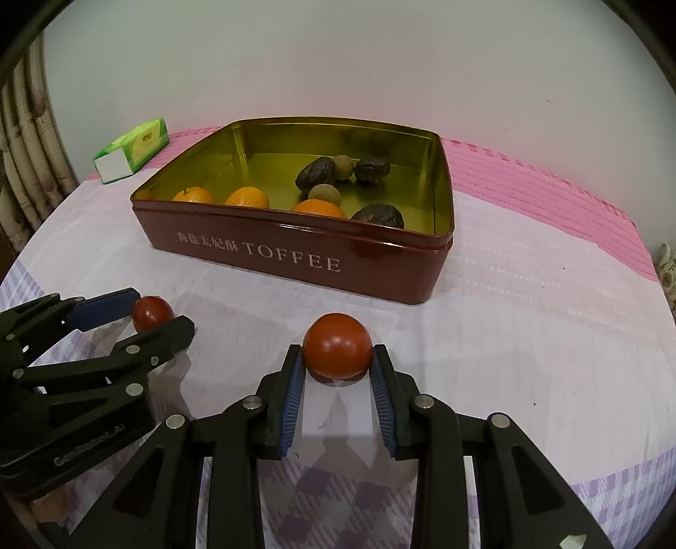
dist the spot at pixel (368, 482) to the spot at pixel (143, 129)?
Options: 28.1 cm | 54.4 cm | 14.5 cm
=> 54.4 cm
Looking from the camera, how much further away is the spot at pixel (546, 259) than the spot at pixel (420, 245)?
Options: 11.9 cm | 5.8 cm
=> 5.8 cm
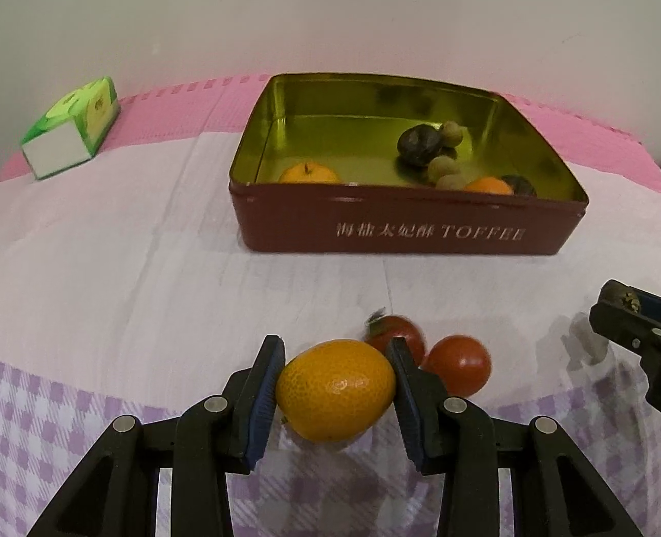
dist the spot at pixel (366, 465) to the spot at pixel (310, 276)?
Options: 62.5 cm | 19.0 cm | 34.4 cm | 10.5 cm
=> 10.5 cm
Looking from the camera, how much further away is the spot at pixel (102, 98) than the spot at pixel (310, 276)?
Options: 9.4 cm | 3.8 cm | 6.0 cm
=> 9.4 cm
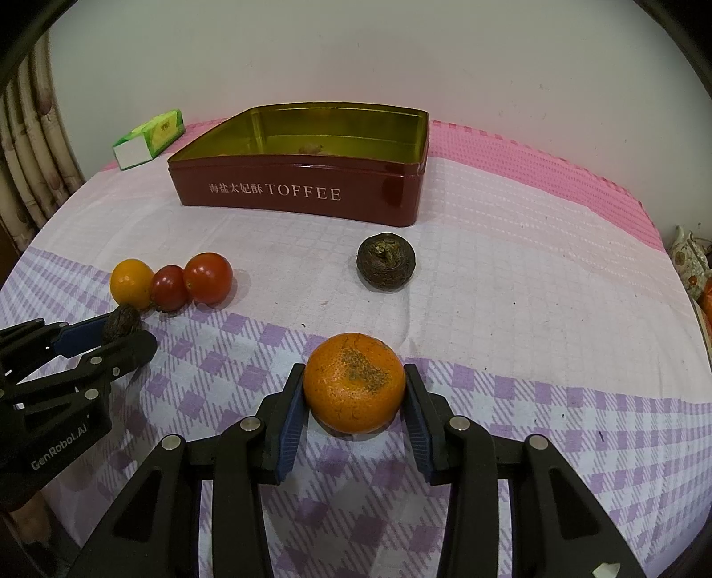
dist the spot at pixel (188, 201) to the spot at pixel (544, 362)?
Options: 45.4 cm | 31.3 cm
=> 31.3 cm
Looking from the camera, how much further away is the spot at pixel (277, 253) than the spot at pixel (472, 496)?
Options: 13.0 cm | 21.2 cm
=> 13.0 cm
